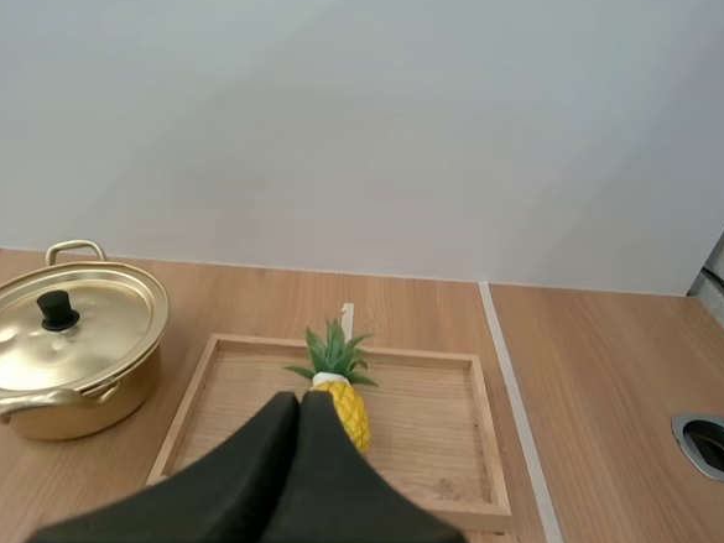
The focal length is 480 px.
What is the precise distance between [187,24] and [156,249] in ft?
0.885

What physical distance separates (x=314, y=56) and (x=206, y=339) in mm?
299

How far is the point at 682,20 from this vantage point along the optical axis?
42.4 cm

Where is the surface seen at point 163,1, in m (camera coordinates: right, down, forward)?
(-0.177, -0.241, 0.430)

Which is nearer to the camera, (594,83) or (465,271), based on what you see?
(594,83)

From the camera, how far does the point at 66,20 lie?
1.453 ft

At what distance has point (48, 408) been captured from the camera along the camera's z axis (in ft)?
1.125

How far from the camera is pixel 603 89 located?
1.514 ft

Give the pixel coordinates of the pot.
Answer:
(61, 348)

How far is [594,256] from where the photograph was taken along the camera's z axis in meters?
0.575

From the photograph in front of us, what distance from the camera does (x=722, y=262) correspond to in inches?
22.18

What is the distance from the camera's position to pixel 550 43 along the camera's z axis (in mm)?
439

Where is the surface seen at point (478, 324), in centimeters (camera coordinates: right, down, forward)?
(12.9, 6.0, 53.7)

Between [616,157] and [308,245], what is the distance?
0.350 m

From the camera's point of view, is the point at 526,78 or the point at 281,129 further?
the point at 281,129

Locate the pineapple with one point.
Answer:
(339, 396)

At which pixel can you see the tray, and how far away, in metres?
(441, 416), 0.422 metres

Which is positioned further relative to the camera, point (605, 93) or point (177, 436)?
point (605, 93)

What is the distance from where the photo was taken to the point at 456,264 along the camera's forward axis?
1.934 ft

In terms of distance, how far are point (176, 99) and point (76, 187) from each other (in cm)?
17.3
